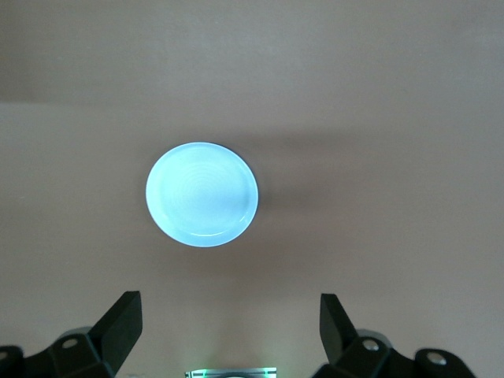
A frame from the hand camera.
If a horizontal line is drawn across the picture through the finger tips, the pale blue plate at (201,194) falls above it.
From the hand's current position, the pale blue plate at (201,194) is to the left.
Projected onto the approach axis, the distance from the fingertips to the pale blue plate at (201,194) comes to 36.3 cm.
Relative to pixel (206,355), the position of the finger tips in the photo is higher.
